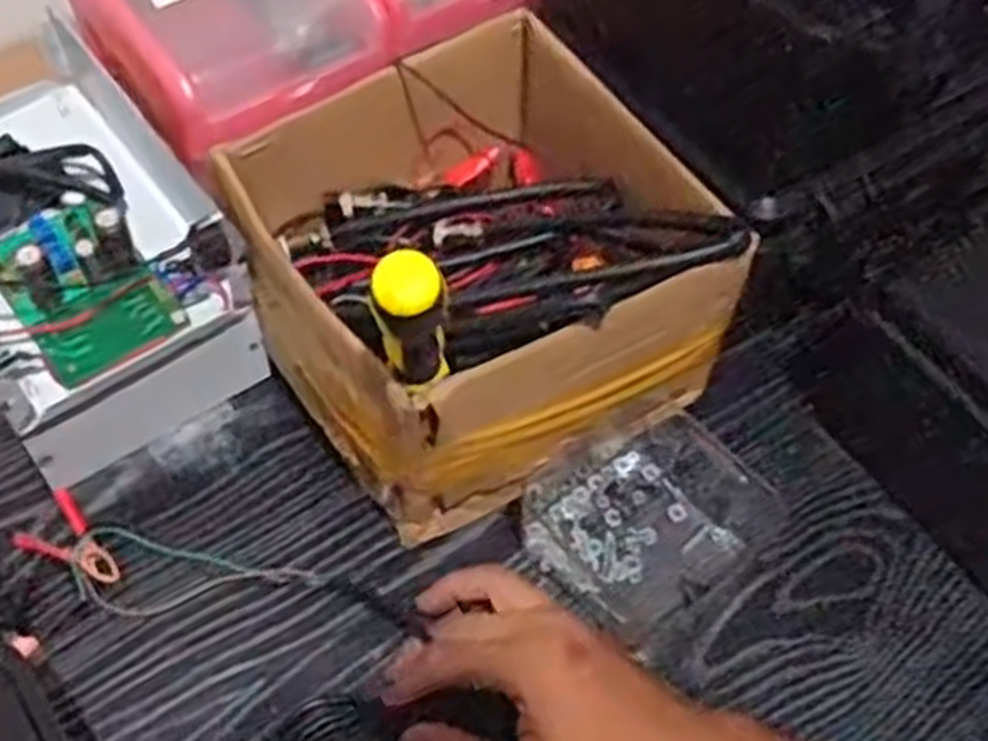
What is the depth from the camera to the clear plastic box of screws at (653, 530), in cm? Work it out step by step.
Opposite edges: (558, 589), (722, 441)
Real size parallel to the image plane ≈ 12.0 cm
Size in the image = √((722 − 558)² + (589 − 441)²) = 221 px
Focal length ≈ 1060 px
Depth = focal length × real size / size in the image = 1060 × 12.0 / 221 = 57.6 cm
